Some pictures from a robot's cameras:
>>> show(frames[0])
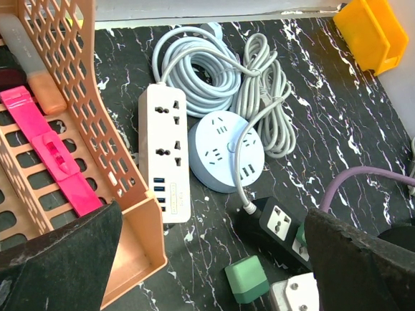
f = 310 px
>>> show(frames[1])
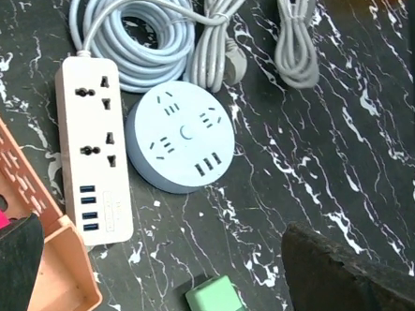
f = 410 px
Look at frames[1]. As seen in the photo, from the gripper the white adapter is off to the left.
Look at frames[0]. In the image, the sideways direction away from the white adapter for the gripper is left.
